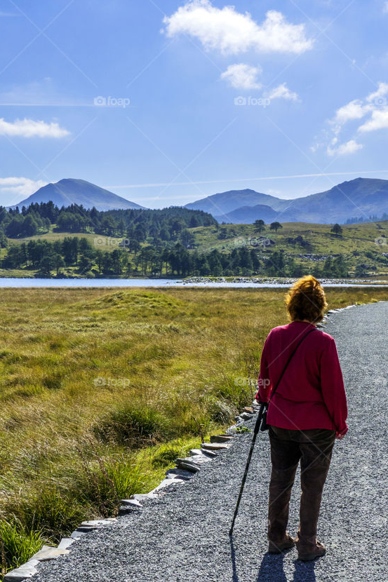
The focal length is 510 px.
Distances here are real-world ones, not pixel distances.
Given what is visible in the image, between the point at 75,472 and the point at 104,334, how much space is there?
17089mm

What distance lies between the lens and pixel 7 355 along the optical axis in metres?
18.3

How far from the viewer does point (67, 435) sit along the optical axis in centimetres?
783

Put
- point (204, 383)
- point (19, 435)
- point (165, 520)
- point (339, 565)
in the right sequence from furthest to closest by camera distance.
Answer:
point (204, 383), point (19, 435), point (165, 520), point (339, 565)

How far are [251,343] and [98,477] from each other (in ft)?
36.4

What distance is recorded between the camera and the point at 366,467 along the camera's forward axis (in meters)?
6.53

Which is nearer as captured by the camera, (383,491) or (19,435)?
(383,491)

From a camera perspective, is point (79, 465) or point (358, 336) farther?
point (358, 336)

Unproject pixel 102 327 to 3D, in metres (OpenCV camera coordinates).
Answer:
(-4.67, 1.96, 26.05)

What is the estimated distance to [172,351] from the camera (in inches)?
667

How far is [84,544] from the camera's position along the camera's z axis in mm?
4515

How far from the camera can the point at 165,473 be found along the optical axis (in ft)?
21.6

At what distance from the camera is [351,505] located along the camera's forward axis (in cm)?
530

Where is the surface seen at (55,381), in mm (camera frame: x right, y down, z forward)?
(-3773, 2496, 13763)

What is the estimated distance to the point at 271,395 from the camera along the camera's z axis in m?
4.23

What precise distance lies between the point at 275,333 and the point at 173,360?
11193mm

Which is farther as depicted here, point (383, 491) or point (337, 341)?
point (337, 341)

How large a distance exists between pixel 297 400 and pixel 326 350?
47 centimetres

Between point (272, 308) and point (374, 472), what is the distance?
1190 inches

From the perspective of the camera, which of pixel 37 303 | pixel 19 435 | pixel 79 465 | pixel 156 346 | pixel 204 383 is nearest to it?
pixel 79 465

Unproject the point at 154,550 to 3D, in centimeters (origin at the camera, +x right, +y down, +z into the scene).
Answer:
(-36, 235, 439)

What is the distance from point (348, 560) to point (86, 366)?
12.4 metres

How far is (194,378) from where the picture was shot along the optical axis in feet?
38.8
